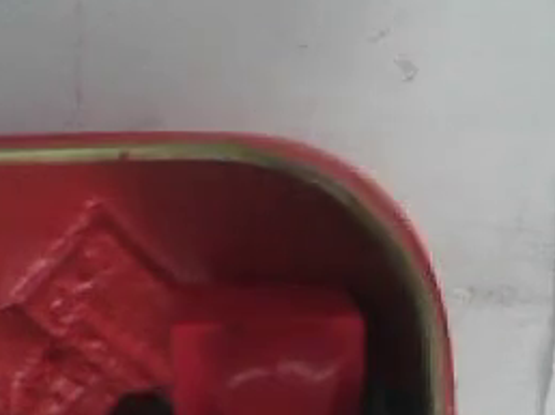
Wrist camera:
The camera is separated from the red stamp near (267, 403) by 11.1 cm.
In this image, the depth of the spot at (437, 147) is roughly 17.9 cm.
Relative to the camera, the spot at (110, 61) sits at a depth of 17.3 cm.
The distance between the lens and the spot at (487, 353) is 18.4 cm.
The spot at (358, 407) is at a depth of 11.2 cm.
The spot at (50, 119) is at a depth of 17.4 cm.
